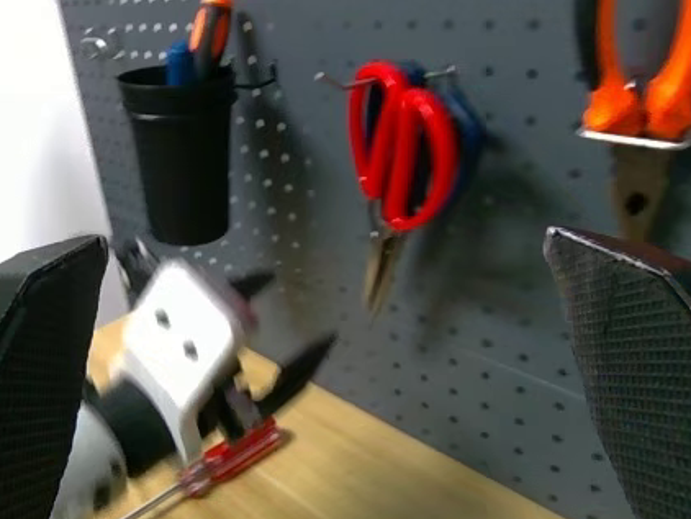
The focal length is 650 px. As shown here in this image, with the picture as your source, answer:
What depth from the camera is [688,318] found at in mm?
76

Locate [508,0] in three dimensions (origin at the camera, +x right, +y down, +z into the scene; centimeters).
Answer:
(8.0, -12.9, 32.2)

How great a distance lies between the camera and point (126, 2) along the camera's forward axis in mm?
549

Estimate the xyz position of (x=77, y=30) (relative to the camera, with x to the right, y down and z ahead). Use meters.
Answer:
(-0.277, -0.238, 0.627)

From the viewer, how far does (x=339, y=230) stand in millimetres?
482

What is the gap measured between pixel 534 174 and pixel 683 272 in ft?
0.918

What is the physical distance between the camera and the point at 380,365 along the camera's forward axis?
518 mm

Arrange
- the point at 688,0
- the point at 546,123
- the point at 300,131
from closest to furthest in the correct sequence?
1. the point at 688,0
2. the point at 546,123
3. the point at 300,131

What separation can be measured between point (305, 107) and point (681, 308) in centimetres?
39.5

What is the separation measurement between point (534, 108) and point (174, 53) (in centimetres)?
21.3

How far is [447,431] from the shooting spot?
19.25 inches

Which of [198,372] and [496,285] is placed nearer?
[198,372]

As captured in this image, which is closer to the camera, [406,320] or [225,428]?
[225,428]

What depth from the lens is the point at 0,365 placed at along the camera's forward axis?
0.063m

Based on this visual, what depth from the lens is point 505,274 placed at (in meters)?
0.396

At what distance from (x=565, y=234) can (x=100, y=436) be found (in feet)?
0.815

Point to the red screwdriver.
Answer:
(182, 478)

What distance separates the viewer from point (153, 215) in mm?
458
